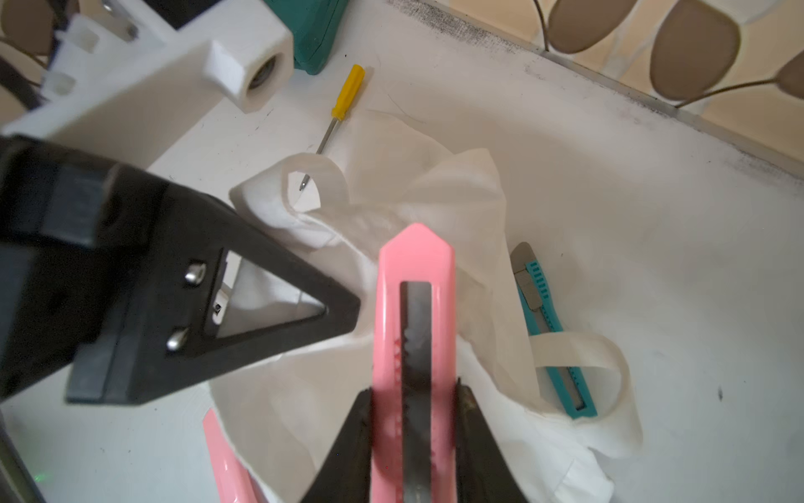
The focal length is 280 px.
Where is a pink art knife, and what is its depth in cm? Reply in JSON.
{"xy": [416, 270], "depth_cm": 9.0}
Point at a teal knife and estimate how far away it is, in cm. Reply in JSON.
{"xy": [539, 300], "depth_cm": 27.1}
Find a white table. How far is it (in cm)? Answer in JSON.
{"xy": [674, 262], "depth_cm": 27.1}
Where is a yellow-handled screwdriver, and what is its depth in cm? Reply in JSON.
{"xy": [345, 93], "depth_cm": 35.3}
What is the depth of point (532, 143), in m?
0.319
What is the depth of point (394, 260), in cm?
9.0
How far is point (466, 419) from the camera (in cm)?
7.9
